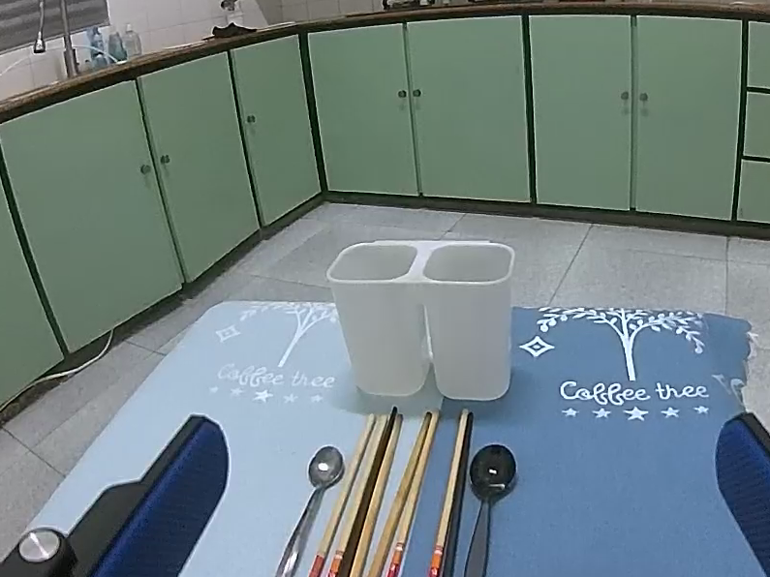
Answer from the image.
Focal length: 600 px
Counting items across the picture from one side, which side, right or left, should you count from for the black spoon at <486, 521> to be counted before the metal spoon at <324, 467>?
right
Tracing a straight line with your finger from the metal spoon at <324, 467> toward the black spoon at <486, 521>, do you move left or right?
right
